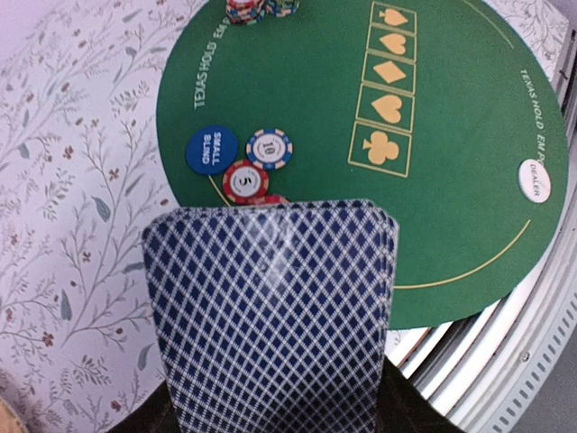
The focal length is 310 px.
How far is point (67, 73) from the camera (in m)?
0.310
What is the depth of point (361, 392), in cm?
7.1
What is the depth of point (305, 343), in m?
0.069
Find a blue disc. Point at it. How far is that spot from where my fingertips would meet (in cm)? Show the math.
Where the fingertips would meet: at (286, 368), depth: about 9.4 cm
Blue disc: at (213, 148), depth: about 26.7 cm
Ahead = object depth - fingertip depth = 26.7 - 9.4 = 17.3 cm
Right of the fingertips: about -6.6 cm
Down from the fingertips: about -10.9 cm
Straight-line distance = sqrt(ahead^2 + right^2 + down^2) = sqrt(17.3^2 + (-6.6)^2 + (-10.9)^2) = 21.5 cm
